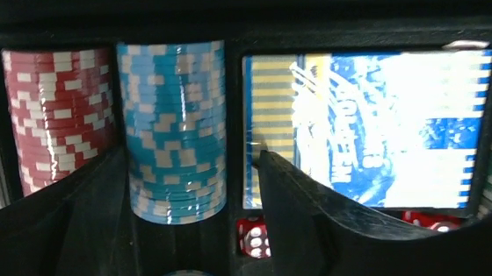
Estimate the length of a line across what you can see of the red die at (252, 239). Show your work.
Actual span ≈ 1.8 cm
Opposite edges: (249, 218), (256, 257)
Span in pixels = √((256 − 249)² + (257 − 218)²) = 40 px
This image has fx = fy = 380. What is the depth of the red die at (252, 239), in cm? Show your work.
Depth = focal length × actual span / span in pixels = 380 × 1.8 / 40 = 17.1 cm
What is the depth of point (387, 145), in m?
0.15
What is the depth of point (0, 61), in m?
0.15
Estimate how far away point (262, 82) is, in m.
0.14
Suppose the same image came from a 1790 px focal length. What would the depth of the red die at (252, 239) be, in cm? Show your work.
Depth = focal length × actual span / span in pixels = 1790 × 1.8 / 40 = 80.5 cm
